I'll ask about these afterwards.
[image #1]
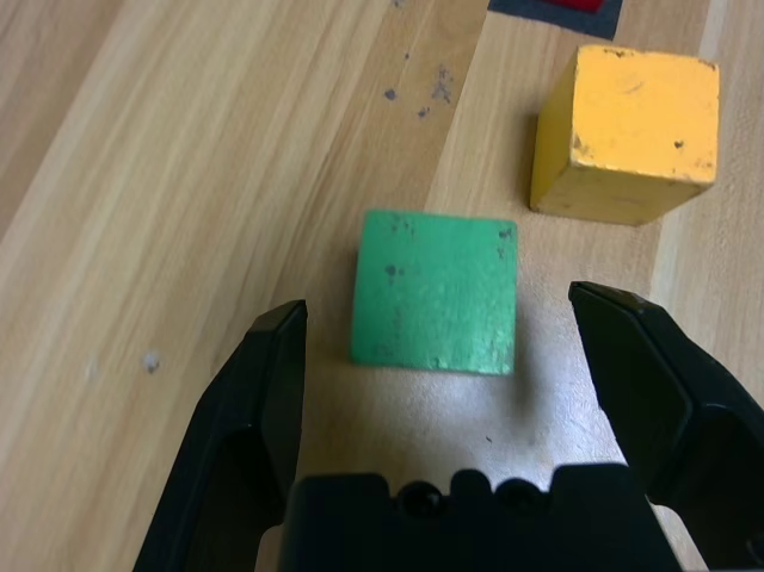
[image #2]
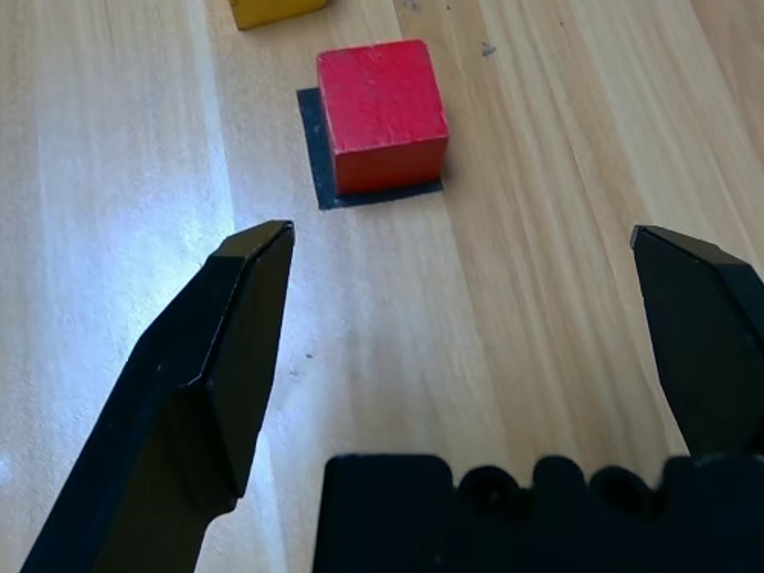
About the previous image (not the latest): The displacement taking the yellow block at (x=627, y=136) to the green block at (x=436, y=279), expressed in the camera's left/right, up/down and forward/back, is 2.1 inches left, 1.6 inches down and 0.3 inches back.
